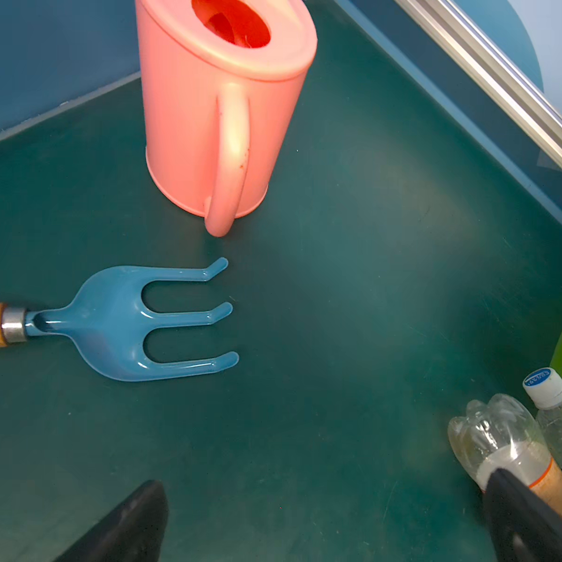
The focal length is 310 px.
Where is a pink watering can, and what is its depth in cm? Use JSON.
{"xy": [225, 53], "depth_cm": 14.7}
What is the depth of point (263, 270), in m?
0.250
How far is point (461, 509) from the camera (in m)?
0.251
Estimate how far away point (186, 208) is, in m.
0.238
